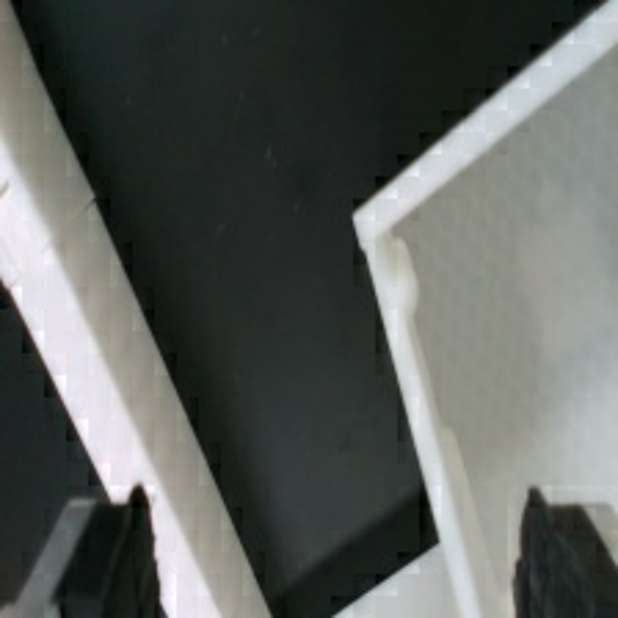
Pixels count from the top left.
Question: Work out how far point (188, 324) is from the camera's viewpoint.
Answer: Roughly 184 mm.

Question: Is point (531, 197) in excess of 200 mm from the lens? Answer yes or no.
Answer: no

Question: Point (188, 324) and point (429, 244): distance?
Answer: It's about 99 mm.

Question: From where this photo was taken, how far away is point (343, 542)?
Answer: The depth is 205 mm.

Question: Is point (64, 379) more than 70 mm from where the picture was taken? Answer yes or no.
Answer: yes

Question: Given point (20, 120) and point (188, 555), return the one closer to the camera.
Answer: Point (20, 120) is closer.

